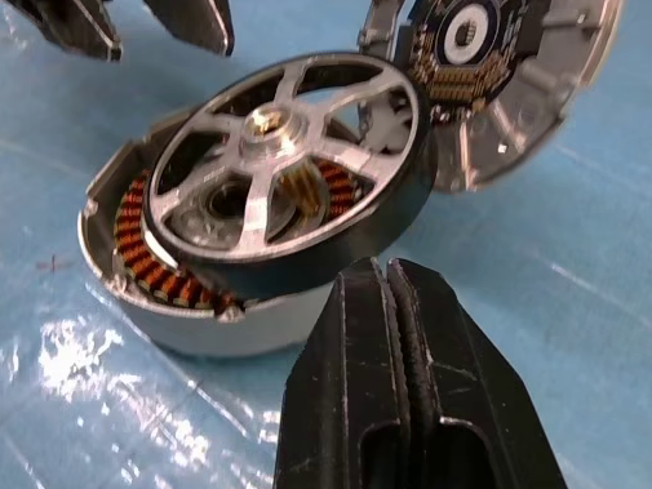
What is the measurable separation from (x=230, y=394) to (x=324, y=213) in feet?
0.214

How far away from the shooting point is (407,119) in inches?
5.81

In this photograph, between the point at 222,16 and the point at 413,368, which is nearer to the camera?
the point at 413,368

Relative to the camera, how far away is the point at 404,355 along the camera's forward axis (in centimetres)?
7.2

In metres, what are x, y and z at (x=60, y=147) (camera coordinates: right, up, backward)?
(-0.124, 0.045, -0.231)

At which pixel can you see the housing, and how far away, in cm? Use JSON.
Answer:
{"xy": [174, 292], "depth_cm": 14.6}

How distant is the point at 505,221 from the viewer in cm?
19.3

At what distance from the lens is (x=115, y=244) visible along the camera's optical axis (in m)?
0.161

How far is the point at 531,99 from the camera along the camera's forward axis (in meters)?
0.120

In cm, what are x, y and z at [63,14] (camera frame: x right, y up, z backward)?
(-6.8, 5.9, -12.7)

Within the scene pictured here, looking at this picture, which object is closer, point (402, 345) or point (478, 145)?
point (402, 345)

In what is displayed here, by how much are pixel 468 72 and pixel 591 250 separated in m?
0.087

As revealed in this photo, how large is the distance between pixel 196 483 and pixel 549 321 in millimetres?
119

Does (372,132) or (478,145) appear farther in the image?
(372,132)

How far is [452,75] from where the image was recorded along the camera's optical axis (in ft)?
0.478

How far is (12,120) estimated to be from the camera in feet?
0.808

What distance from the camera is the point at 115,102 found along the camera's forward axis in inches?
9.80

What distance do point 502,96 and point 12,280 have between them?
0.180 m
